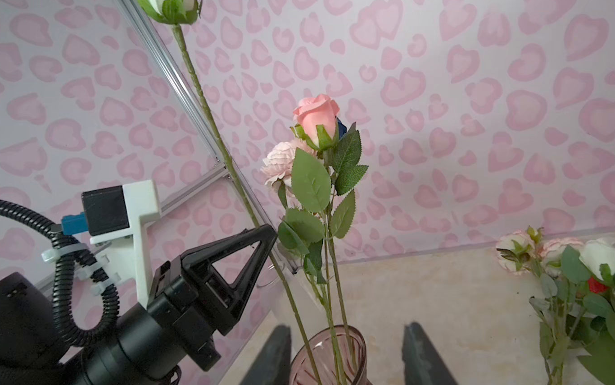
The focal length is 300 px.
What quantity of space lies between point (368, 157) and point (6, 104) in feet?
2.495

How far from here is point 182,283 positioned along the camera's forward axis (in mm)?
235

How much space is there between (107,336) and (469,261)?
0.621m

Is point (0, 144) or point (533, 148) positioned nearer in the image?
point (533, 148)

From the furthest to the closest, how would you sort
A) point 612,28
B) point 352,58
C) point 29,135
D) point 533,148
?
point 29,135
point 352,58
point 533,148
point 612,28

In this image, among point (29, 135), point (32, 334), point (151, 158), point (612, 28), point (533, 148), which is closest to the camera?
point (32, 334)

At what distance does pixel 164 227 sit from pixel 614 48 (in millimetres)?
992

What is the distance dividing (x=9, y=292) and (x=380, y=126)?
0.606m

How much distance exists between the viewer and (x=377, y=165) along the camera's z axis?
0.722m

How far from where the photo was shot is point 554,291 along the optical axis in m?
0.420

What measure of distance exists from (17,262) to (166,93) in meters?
0.485

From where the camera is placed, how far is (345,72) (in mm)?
656

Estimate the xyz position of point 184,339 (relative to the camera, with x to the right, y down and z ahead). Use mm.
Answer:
(-84, 96, 235)

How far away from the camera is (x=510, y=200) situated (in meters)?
0.585

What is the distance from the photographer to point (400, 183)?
710mm

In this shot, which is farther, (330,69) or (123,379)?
(330,69)

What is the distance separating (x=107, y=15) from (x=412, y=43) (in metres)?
0.796

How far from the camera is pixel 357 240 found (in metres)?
0.873

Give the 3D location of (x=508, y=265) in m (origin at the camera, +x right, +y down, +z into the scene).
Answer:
(0.375, 0.126, 0.529)

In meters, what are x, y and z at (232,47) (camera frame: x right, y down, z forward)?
(-0.187, -0.353, 0.784)

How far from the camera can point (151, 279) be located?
0.847 ft

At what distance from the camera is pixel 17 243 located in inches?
26.17

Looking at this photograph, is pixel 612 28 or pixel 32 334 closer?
pixel 32 334
